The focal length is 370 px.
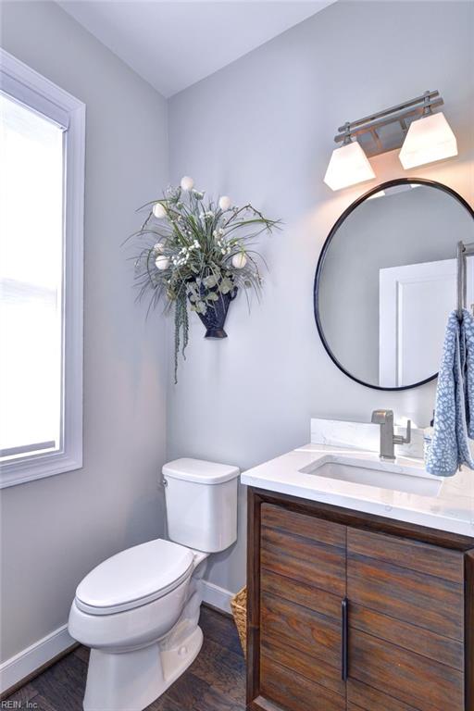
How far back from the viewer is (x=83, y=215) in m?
1.71

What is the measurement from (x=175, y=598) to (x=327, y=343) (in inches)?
44.6

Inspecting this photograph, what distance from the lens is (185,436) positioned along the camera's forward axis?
2.10 meters

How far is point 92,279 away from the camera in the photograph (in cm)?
177

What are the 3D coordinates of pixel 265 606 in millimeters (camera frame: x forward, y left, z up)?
(1229, -93, -824)

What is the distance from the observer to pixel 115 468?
6.11 feet

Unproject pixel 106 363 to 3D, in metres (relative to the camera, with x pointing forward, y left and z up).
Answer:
(1.83, 0.64, -0.04)

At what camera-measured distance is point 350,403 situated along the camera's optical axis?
61.1 inches

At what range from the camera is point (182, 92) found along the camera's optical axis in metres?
2.13

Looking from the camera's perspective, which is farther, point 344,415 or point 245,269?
point 245,269

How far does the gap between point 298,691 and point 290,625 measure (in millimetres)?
199

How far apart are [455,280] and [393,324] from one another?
26 centimetres

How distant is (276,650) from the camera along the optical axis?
1.21 meters

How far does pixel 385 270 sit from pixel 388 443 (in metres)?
0.67

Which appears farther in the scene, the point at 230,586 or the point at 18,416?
the point at 230,586

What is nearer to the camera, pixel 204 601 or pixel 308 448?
pixel 308 448

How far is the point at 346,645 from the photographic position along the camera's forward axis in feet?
3.46

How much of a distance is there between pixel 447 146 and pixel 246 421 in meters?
1.37

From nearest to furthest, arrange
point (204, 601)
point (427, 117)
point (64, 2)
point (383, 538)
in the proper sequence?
point (383, 538) → point (427, 117) → point (64, 2) → point (204, 601)

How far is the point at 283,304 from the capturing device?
1.74 meters

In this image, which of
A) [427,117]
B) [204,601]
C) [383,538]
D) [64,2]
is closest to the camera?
[383,538]

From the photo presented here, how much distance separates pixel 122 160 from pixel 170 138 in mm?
434

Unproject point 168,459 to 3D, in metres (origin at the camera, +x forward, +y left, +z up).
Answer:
(2.18, 0.40, -0.60)
